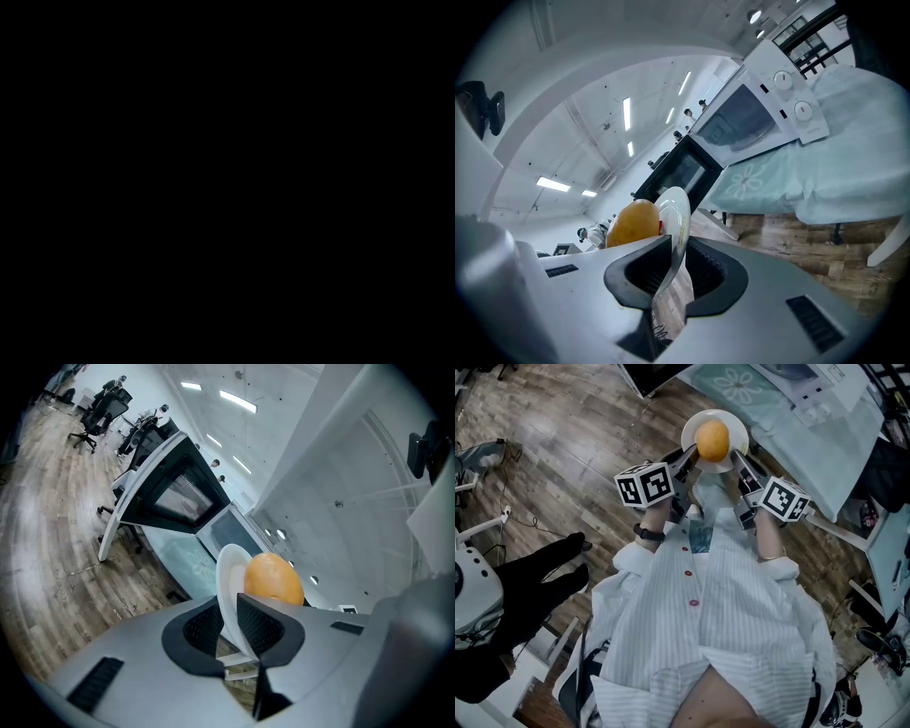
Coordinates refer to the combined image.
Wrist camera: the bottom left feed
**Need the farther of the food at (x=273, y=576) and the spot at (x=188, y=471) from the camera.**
spot at (x=188, y=471)

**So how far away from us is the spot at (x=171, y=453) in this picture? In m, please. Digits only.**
0.159

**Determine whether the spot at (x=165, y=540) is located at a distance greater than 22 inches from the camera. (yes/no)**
No.

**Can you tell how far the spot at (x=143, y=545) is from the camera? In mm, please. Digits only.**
1059

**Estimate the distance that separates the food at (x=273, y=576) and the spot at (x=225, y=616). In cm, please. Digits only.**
6.9

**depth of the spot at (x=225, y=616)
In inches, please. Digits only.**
3.6

